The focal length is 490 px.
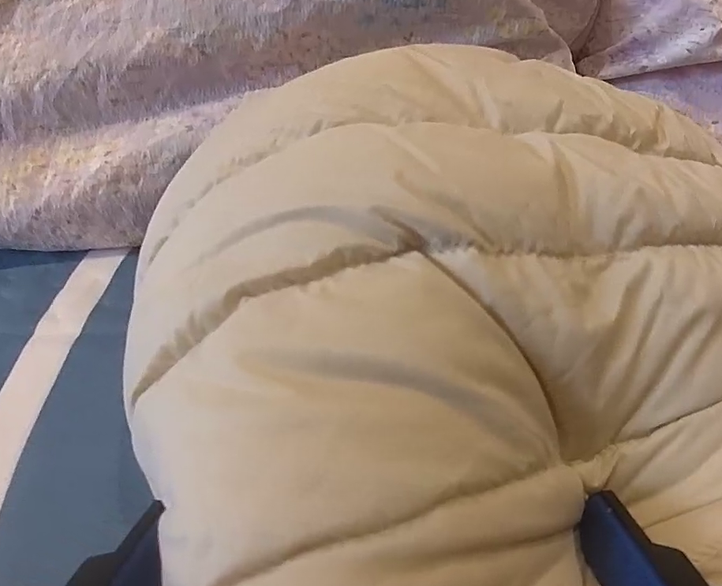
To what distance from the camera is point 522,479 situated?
0.273ft

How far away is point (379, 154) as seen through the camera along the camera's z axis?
0.316ft

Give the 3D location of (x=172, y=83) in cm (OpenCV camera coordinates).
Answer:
(-10.3, -11.9, 23.6)

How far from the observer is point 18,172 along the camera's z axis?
9.02 inches

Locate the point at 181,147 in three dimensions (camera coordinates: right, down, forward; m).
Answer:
(-0.093, -0.078, 0.235)

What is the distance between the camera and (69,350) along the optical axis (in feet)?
0.631

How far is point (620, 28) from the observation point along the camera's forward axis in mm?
269

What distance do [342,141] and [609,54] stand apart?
0.289 meters

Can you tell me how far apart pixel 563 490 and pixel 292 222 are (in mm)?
76

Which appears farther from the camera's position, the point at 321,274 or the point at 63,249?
the point at 63,249

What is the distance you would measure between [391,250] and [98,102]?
234 mm

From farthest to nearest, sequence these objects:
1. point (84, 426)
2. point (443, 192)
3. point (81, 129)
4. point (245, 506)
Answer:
point (81, 129) → point (84, 426) → point (443, 192) → point (245, 506)

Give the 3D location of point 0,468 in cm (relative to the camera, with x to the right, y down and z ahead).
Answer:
(-14.0, 6.0, 13.9)

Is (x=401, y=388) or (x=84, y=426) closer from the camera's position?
(x=401, y=388)

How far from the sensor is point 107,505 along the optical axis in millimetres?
135

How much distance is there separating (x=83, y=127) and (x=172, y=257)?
0.198 metres

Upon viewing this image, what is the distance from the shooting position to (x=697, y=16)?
22.4 cm

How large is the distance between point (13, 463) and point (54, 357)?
58mm

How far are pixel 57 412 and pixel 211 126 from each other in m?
0.157

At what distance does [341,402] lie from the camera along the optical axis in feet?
0.257

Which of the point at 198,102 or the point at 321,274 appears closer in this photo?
the point at 321,274

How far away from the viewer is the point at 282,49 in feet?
0.779

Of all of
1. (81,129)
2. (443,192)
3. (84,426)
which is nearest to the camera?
(443,192)
